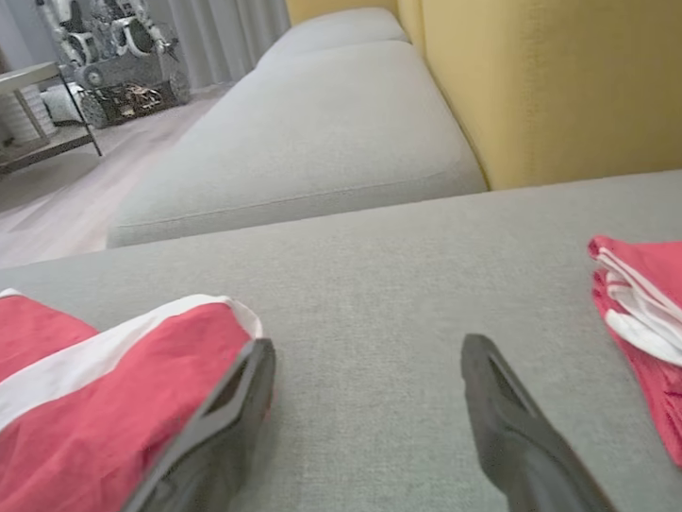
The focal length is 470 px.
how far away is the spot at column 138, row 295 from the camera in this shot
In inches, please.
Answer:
15.2
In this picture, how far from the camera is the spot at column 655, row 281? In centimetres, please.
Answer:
23.7
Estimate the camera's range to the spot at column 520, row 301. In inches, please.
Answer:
11.3
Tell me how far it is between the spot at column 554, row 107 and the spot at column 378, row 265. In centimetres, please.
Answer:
31.2
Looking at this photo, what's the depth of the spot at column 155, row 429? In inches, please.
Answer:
7.2
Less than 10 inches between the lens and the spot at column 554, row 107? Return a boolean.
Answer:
false
